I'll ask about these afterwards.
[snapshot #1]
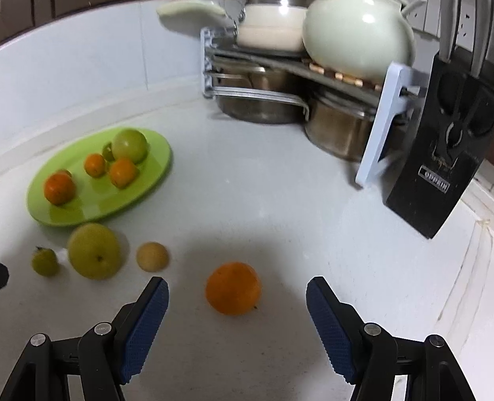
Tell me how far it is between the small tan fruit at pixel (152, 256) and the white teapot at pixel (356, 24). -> 12.5 inches
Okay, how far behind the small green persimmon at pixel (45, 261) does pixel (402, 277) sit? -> 1.4 inches
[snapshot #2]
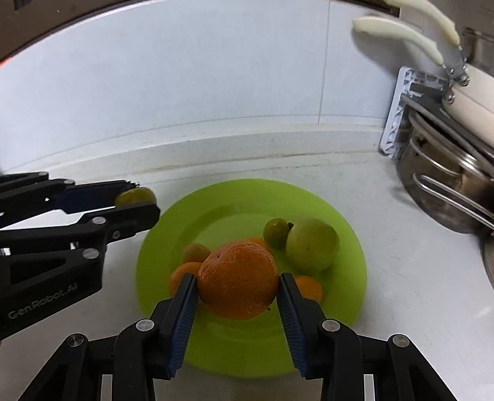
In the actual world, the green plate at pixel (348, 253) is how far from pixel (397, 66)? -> 12.7 inches
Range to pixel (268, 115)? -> 13.6 inches
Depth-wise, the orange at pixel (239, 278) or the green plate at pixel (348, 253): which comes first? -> the orange
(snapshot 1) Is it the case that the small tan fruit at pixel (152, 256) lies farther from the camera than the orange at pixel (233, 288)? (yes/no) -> yes
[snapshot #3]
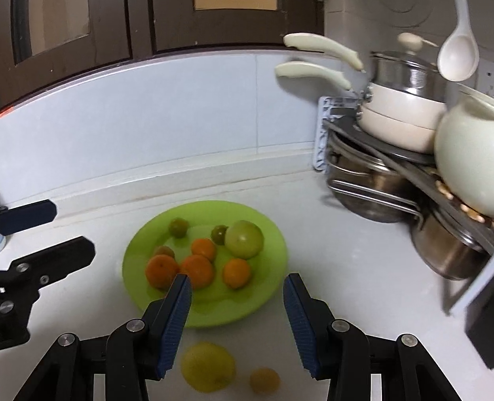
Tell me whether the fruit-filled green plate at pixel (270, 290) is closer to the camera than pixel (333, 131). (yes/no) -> yes
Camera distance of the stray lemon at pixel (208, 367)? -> 6.6 inches
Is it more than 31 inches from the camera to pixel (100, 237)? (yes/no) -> no
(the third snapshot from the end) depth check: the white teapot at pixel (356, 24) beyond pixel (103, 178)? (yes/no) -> no
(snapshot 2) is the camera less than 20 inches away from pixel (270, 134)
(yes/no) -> yes
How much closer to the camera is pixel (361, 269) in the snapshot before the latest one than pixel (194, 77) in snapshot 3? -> 6.4 inches
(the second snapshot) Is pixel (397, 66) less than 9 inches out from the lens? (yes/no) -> no
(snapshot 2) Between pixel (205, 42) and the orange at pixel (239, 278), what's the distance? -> 11.2 inches
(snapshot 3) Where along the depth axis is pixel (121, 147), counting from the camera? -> 15.6 inches
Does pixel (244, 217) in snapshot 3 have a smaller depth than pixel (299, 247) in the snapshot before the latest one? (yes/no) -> no
